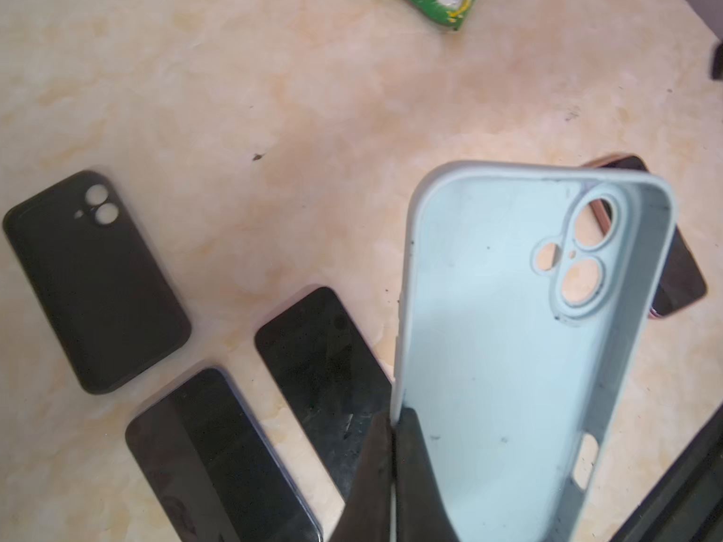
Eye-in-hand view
Horizontally in the image, the light blue case seen at column 512, row 363 is, relative to the black case seen at column 117, row 318, to the right.
versus the black case seen at column 117, row 318, the light blue case seen at column 512, row 363 in camera depth: closer
